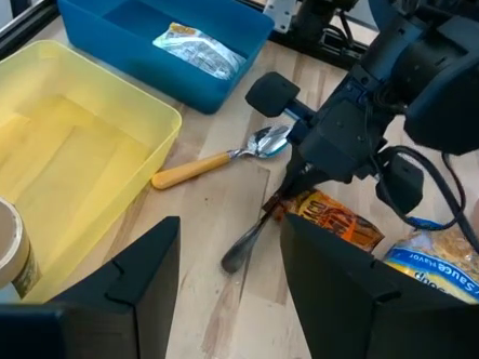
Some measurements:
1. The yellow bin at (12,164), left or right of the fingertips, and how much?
Left by 8.0 inches
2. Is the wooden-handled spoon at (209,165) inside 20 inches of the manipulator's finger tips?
Yes
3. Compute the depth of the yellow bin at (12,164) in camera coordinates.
14.1 inches
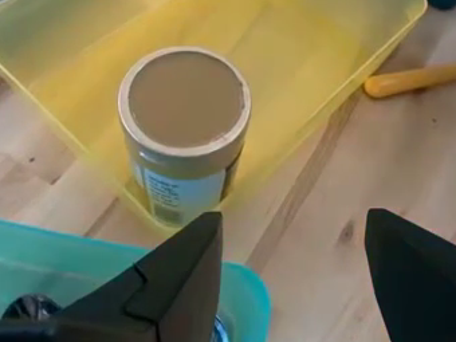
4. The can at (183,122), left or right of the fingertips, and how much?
Left by 1.6 inches
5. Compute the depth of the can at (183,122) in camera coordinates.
7.4 inches
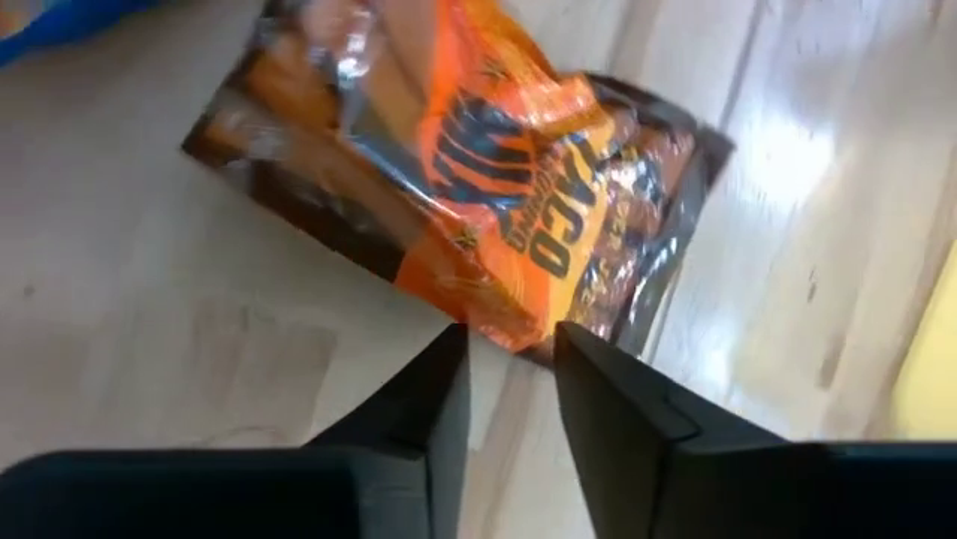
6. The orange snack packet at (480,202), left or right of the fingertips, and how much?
Left by 0.4 inches
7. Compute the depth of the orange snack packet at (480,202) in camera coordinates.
3.8 inches
